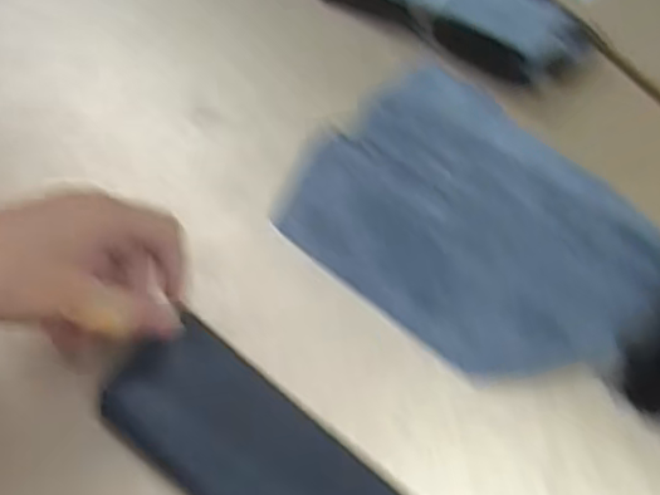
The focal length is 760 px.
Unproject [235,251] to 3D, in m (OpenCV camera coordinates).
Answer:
(-0.056, 0.002, 0.464)

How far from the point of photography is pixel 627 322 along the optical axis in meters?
0.416

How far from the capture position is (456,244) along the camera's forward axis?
416mm

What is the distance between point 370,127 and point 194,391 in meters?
0.183

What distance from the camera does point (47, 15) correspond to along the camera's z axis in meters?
0.543

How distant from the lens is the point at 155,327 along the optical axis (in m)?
0.388

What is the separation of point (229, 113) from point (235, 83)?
26 mm

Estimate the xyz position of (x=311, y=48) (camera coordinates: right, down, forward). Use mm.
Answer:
(-13, -142, 542)

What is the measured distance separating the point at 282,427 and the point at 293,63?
10.53 inches

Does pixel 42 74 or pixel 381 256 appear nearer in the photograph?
pixel 381 256

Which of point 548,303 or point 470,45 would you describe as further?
point 470,45

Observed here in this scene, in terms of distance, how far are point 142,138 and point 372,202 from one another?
161mm

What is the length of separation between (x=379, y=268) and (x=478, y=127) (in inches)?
4.29

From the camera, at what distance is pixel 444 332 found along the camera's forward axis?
0.429 meters

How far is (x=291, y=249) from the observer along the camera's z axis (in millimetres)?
465

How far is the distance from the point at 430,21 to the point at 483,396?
25.4 centimetres

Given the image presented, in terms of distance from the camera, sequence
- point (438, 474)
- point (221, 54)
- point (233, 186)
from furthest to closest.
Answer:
1. point (221, 54)
2. point (233, 186)
3. point (438, 474)

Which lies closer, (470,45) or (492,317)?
(492,317)

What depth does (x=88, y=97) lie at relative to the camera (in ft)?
1.672

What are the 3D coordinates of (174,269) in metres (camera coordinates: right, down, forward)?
(-0.081, 0.011, 0.406)

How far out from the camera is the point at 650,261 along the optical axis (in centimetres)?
42.0

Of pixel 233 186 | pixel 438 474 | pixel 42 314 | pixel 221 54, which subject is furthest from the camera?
pixel 221 54

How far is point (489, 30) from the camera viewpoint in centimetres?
49.4
